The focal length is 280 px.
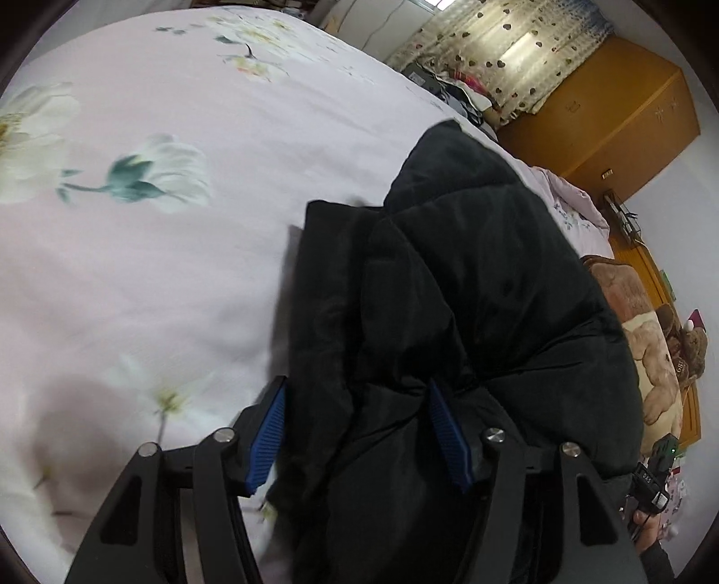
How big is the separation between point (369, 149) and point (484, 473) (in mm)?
268

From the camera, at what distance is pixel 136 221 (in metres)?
0.090

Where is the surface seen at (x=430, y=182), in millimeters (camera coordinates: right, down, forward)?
(40, -66, 132)

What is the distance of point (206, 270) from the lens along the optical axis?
106 mm

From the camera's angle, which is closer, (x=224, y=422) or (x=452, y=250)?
(x=224, y=422)

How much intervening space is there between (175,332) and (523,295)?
0.148m

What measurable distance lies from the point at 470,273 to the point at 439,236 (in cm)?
2.1

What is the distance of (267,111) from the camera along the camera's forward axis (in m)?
0.176

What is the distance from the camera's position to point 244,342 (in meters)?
0.105

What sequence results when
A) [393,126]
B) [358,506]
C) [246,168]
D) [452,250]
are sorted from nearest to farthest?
[358,506] < [452,250] < [246,168] < [393,126]

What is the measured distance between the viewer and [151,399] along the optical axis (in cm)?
7.4

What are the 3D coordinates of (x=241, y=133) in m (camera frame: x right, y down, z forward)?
(-0.077, -0.118, 0.150)

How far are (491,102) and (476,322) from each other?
179.5 centimetres

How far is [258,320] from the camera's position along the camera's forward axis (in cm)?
11.2

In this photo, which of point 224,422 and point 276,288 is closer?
point 224,422

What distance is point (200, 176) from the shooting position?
11.9 centimetres

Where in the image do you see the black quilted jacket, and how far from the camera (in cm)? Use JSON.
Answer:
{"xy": [472, 292], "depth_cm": 11.1}

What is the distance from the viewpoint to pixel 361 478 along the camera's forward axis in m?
0.087
